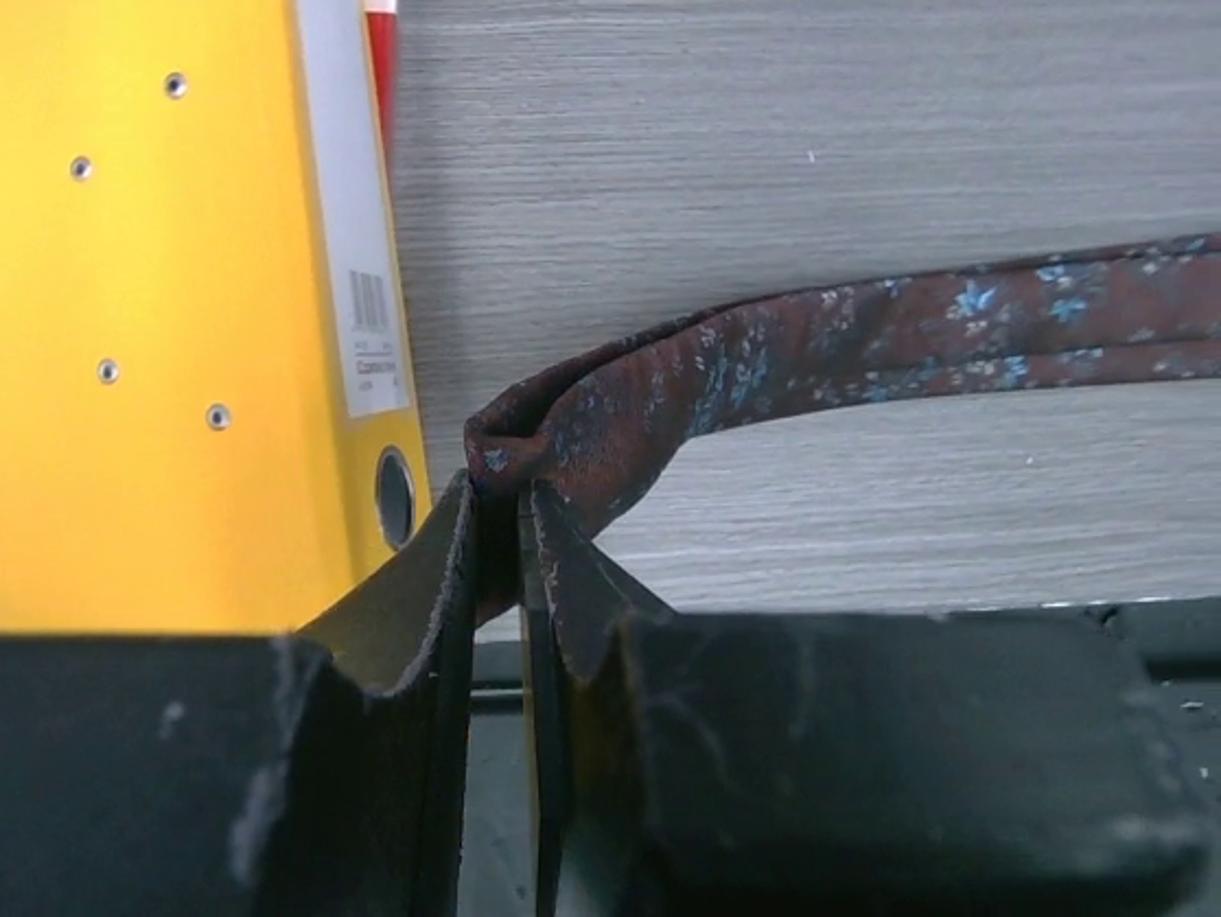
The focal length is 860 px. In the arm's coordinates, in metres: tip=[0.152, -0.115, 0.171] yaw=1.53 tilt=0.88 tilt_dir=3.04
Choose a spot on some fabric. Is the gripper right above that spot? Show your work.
Fabric: pixel (1053, 314)
Going straight down, the gripper lands at: (471, 445)
Gap right in the image: about 0.213 m
Gap up in the image: about 0.049 m
Image right, in the arm's axes = (cos(yaw), sin(yaw)) = (cos(1.53), sin(1.53)) = (0.041, 0.999)
Image up, in the arm's axes = (-sin(yaw), cos(yaw)) = (-0.999, 0.041)
Move = gap right * image right + gap up * image up = 0.213 * (0.041, 0.999) + 0.049 * (-0.999, 0.041) = (-0.040, 0.215) m
Goal = tip + move = (0.152, -0.115) + (-0.040, 0.215) = (0.112, 0.100) m
Length of the move = sqrt((-0.040)^2 + 0.215^2) = 0.219 m
Lined up (within 0.02 m)? 0.219 >= 0.02, so no
